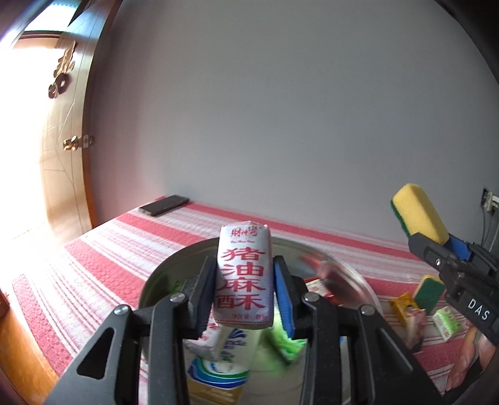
With pixel columns counted from the left edge, is the dark phone's column minus the centre column positive or negative? Negative.
If the dark phone slides left in the image, does the sideways gap between it and the white snack packet located at 243,302 get smaller? No.
